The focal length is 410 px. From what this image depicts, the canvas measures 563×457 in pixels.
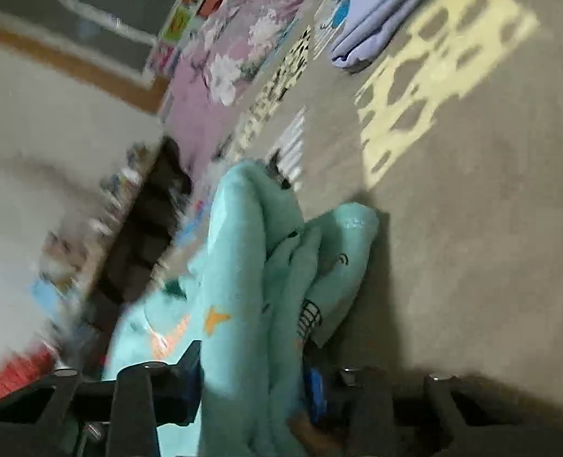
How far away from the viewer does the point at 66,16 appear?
1.557 metres

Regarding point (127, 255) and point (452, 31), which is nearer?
point (452, 31)

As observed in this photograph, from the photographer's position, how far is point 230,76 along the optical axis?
131.5 cm

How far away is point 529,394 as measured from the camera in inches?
3.50

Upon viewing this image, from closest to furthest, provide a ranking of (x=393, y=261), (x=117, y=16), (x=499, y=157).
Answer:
1. (x=499, y=157)
2. (x=393, y=261)
3. (x=117, y=16)

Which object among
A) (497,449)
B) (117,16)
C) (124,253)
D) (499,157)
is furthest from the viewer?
(124,253)

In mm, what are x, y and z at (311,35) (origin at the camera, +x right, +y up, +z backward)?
(59, 350, -676)

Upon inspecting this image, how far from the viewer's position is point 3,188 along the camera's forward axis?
1940 mm

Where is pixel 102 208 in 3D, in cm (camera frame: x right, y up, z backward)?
(-105.9, 12.9, -223.9)

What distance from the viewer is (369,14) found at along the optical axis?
305 millimetres

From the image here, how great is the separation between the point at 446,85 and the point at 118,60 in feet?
6.213

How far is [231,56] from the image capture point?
4.262 ft

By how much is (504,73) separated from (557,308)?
0.118m

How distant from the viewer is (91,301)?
1413 millimetres

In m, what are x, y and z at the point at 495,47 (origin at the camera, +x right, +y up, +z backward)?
(0.111, 0.094, -0.172)

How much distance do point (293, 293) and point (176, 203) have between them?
5.913ft

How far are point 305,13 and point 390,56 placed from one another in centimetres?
74.1

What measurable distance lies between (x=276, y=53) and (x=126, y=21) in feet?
3.217

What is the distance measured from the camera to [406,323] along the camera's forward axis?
0.151m

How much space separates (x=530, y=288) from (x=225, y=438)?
99 mm

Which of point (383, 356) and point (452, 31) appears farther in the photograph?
point (452, 31)

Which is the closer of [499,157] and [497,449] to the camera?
[497,449]

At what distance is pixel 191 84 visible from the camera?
1506 millimetres
